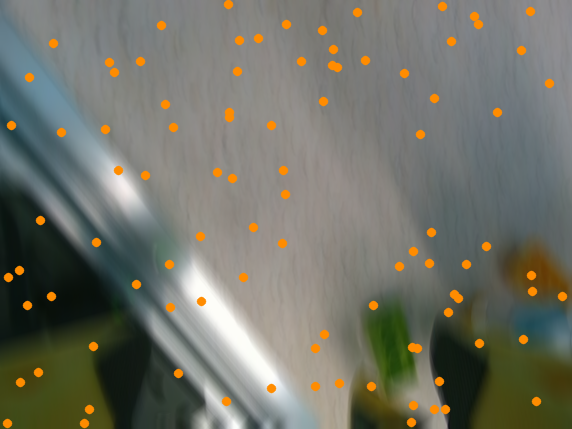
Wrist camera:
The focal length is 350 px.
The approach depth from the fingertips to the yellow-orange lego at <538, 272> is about 6.7 in.
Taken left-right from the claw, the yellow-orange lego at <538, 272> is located 8.1 in right.
